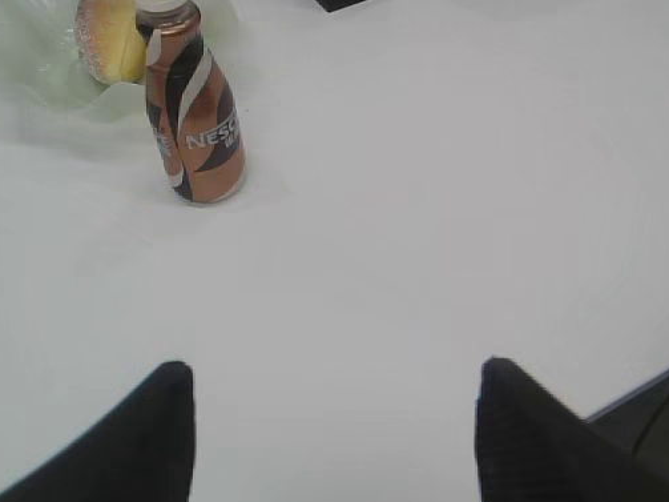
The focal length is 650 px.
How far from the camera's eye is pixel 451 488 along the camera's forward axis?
13.56 inches

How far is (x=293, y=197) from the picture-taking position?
0.472 m

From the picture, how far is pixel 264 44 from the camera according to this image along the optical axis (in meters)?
0.588

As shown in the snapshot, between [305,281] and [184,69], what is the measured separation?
5.96 inches

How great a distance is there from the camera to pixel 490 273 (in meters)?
0.425

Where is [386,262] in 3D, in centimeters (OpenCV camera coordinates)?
(3.4, 0.8, 43.3)

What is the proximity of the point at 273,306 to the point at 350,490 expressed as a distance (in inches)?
4.82

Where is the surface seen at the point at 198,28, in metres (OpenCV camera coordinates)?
(-0.080, -0.131, 0.384)

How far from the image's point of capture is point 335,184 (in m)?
0.479

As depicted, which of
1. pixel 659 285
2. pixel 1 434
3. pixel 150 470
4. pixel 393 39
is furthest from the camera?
pixel 393 39

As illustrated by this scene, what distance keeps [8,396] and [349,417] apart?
0.653 feet

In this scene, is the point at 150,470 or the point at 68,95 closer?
the point at 150,470

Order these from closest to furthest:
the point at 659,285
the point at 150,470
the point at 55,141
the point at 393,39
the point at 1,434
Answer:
the point at 150,470
the point at 1,434
the point at 659,285
the point at 55,141
the point at 393,39

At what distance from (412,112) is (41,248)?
0.970ft

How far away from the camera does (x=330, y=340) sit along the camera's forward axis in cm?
39.9

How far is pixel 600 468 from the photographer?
83mm

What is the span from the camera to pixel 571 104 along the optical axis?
52.4 centimetres

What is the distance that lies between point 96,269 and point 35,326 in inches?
2.05

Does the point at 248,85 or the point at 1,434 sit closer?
the point at 1,434

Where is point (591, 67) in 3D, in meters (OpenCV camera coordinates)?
(0.215, -0.154, 0.553)

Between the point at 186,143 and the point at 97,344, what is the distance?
0.138 meters

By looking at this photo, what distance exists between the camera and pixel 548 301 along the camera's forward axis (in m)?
0.412
